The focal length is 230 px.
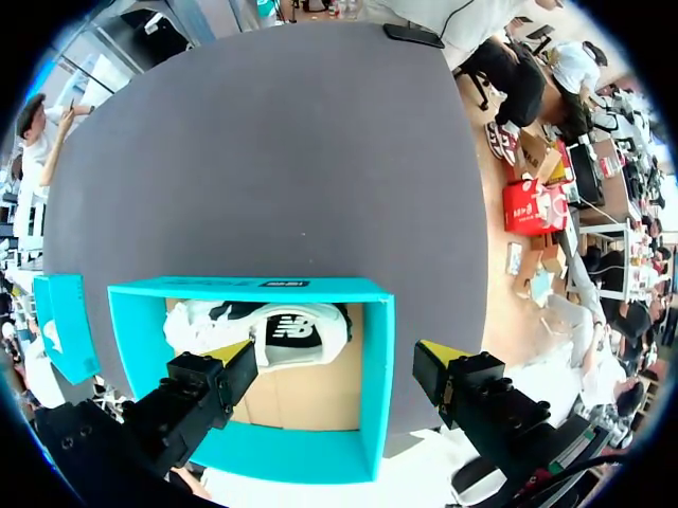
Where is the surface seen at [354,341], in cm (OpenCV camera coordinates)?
(2.7, 12.9, 33.6)

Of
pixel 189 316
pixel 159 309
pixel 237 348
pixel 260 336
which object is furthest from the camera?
pixel 159 309

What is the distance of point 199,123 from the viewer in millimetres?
322

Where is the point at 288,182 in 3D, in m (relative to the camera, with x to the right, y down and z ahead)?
(-0.075, -0.120, 0.331)

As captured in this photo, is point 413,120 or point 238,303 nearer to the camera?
point 238,303

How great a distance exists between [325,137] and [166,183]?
1.031 ft

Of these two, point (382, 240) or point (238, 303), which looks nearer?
point (238, 303)

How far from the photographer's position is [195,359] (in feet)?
0.234

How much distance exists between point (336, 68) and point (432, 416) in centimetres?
73.7

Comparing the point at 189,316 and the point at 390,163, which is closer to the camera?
the point at 189,316

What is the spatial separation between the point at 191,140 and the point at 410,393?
636 millimetres

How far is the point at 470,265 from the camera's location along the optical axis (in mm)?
344

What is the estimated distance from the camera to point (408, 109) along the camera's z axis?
336 mm

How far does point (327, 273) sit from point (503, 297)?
1.358 metres

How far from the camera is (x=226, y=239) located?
328 mm

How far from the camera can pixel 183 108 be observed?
1.045 ft

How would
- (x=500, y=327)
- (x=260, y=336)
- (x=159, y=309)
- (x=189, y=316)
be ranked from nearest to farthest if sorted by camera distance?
(x=260, y=336) → (x=189, y=316) → (x=159, y=309) → (x=500, y=327)

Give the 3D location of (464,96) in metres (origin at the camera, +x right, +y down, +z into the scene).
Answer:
(0.928, -1.183, 1.108)

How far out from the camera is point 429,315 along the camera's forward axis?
1.124 ft

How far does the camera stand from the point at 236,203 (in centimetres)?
32.8

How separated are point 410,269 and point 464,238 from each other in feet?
0.385

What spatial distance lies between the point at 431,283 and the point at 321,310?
0.196m

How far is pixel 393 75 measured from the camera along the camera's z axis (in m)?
0.334
